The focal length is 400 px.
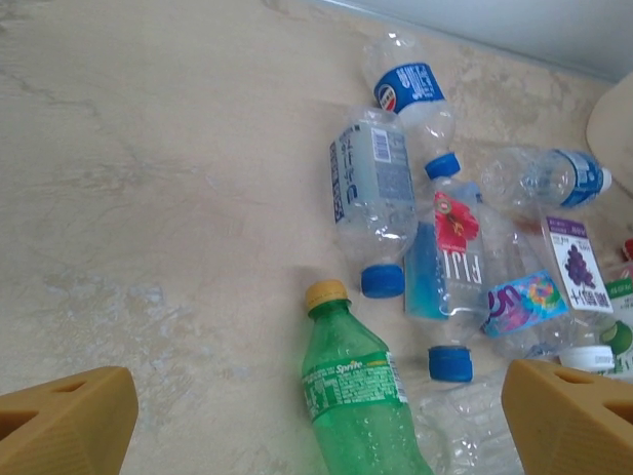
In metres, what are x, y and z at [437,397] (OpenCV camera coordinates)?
(0.086, 0.114, 0.285)

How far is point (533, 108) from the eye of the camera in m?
0.542

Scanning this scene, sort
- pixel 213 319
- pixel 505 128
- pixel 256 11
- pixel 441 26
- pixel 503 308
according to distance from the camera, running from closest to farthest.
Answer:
1. pixel 213 319
2. pixel 503 308
3. pixel 256 11
4. pixel 505 128
5. pixel 441 26

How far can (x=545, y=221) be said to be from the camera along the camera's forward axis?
15.34 inches

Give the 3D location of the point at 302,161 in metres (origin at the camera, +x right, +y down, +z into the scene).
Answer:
(-0.013, -0.068, 0.361)

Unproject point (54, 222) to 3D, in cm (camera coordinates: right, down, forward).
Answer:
(-17.6, -1.0, 26.5)

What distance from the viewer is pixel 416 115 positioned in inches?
14.79

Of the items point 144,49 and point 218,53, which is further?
point 218,53

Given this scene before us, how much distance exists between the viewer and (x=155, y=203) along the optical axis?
11.63 inches

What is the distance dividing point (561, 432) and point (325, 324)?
208 mm

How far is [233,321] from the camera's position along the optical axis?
0.924ft

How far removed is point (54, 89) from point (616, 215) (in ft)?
2.046

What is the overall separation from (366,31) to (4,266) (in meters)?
0.436

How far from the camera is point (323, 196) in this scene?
354mm

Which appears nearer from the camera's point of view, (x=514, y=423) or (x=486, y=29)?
(x=514, y=423)

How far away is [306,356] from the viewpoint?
0.269 meters

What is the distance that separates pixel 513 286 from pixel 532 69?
0.417m

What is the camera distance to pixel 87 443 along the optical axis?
0.077 m

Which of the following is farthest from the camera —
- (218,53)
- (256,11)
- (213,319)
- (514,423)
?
(256,11)

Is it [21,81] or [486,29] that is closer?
[21,81]

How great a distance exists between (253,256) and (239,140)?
10.8cm

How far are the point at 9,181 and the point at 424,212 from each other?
0.303 m

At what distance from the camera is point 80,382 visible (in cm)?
8.2
